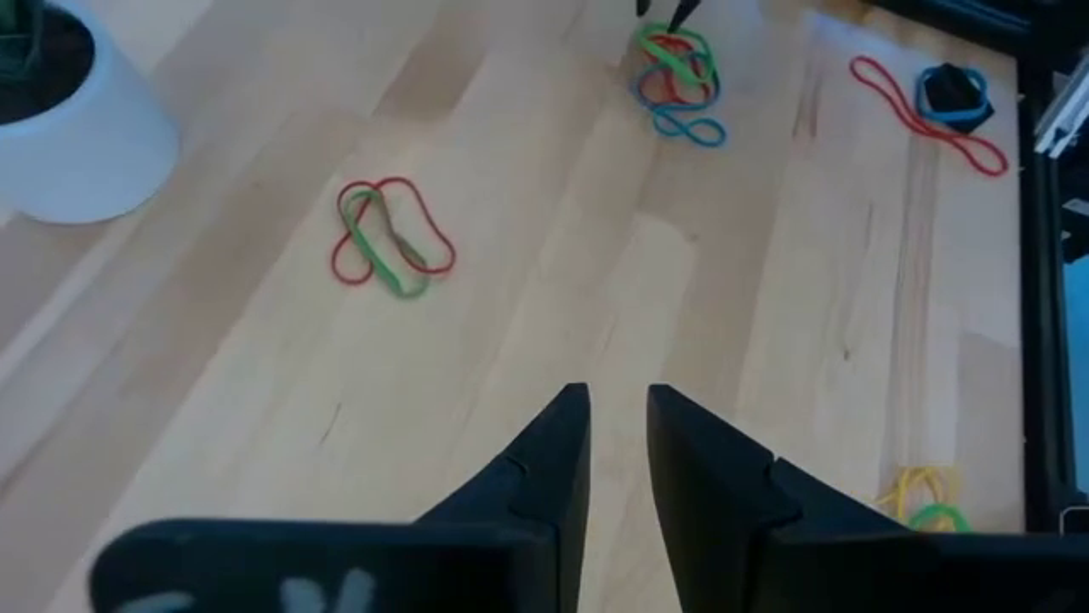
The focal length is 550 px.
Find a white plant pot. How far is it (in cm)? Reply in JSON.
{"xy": [89, 154], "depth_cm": 28.0}
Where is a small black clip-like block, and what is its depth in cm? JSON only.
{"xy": [955, 94], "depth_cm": 43.6}
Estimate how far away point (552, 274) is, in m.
0.342
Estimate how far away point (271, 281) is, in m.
0.315
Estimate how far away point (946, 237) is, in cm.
39.9
